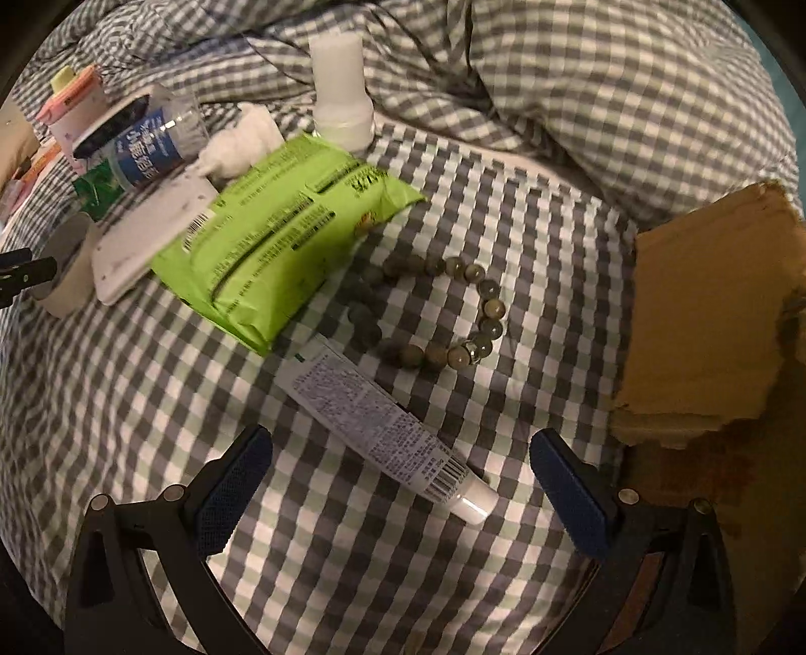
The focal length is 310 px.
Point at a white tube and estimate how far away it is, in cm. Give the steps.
Position in the image: (363, 408)
Endpoints: (366, 461), (408, 412)
Span in the image = √((408 − 366)² + (461 − 412)²) = 65 px
Physical span ≈ 3.0 cm
Distance from the camera = focal length × physical span ÷ span in the image = 310 × 3.0 ÷ 65 = 14.3 cm
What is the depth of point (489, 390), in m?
0.153
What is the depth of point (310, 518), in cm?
12.1
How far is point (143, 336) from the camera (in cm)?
13.7
